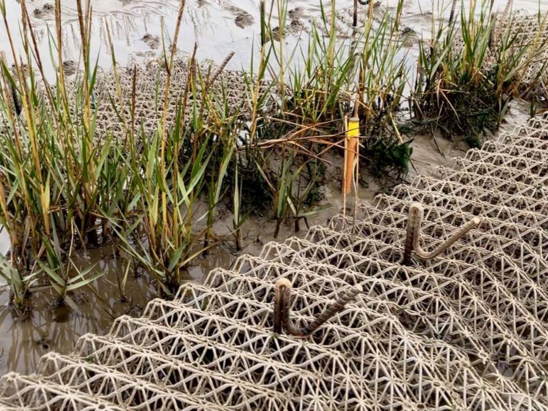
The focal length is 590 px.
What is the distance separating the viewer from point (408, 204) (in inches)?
104

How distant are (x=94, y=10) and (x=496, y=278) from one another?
5.09 m

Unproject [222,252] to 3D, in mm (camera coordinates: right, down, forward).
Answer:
(-243, 220, 2749)

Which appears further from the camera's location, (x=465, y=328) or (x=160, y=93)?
(x=160, y=93)

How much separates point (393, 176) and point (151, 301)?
5.80ft

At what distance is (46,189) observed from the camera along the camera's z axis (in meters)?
2.15

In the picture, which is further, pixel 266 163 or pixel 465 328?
pixel 266 163

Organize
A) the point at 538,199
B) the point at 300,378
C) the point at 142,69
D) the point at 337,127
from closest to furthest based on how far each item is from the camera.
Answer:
the point at 300,378 < the point at 538,199 < the point at 337,127 < the point at 142,69

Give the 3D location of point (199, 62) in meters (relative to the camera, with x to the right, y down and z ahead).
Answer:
(-0.62, -1.18, 4.80)

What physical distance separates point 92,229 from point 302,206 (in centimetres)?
105

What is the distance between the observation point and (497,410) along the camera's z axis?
169cm

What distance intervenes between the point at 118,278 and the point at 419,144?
6.91ft

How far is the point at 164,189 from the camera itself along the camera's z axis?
2.05m

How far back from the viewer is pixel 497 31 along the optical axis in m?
4.54

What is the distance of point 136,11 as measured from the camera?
5918 mm

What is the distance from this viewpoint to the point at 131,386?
1.64 meters

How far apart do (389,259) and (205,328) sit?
2.78 ft

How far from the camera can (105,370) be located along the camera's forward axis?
66.8 inches

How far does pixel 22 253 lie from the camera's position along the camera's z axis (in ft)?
7.51

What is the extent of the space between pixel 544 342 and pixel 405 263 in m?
0.53

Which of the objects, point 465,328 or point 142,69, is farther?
point 142,69

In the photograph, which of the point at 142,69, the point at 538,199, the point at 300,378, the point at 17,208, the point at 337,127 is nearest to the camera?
the point at 300,378

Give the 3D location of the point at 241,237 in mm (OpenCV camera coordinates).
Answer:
(-158, 153, 2808)
